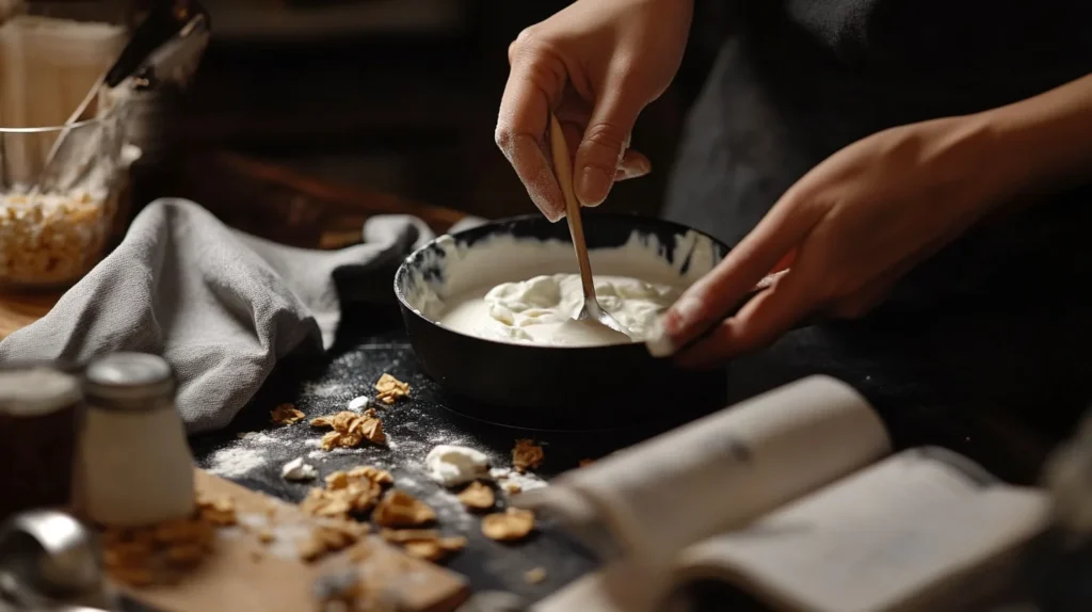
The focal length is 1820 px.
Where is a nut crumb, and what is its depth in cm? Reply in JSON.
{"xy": [424, 543], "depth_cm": 91.5}
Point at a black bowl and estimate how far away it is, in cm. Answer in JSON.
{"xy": [548, 367], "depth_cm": 99.1}
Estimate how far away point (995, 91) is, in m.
1.162
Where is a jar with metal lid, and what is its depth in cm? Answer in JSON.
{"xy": [133, 444], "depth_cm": 89.2}
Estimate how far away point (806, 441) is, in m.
0.882
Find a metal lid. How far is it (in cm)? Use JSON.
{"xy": [129, 379], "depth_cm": 88.7}
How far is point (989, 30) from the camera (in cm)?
114.1
